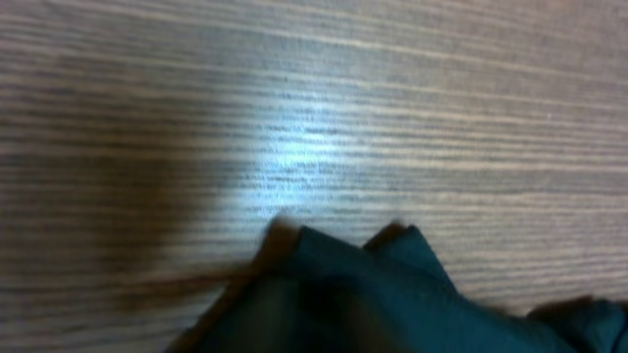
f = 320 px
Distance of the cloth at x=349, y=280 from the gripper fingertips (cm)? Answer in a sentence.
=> The cloth at x=349, y=280 sits 1.7 centimeters from the gripper's fingertips.
